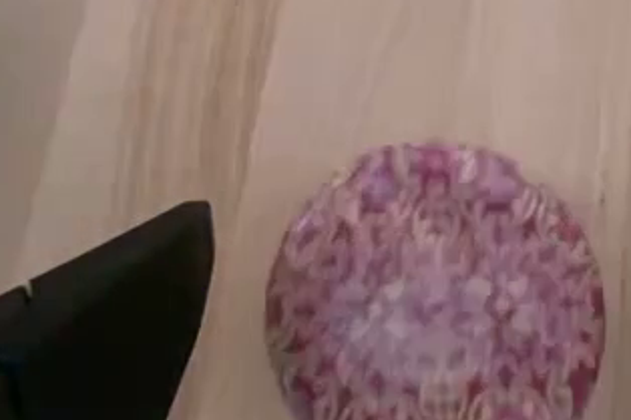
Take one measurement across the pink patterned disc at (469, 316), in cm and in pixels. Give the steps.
Actual size ≈ 6.1 cm
Edge pixels: (266, 316), (603, 316)
Size in pixels = 603 - 266 = 337 px
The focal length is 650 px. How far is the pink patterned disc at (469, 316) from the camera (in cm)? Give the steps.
Distance = focal length · actual size / size in pixels = 650 · 6.1 / 337 = 11.8 cm
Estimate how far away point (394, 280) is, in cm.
11.4
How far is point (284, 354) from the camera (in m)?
0.112
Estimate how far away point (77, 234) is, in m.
0.148
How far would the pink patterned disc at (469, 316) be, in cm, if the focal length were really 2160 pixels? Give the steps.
Distance = focal length · actual size / size in pixels = 2160 · 6.1 / 337 = 39.1 cm
